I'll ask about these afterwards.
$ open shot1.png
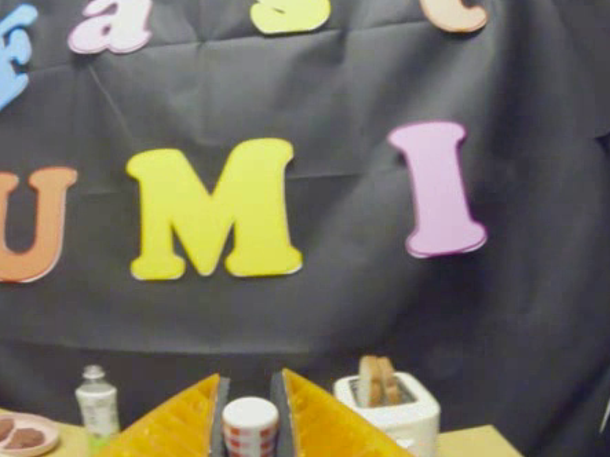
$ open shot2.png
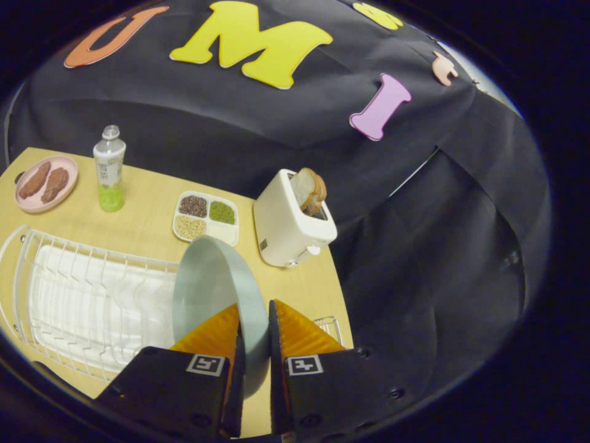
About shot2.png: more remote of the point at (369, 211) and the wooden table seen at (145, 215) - the point at (369, 211)
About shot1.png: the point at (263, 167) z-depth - 0.871 m
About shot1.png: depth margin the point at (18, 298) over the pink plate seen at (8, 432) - 0.229 m
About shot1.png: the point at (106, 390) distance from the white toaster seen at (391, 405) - 0.404 m
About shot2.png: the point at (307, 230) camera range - 0.407 m
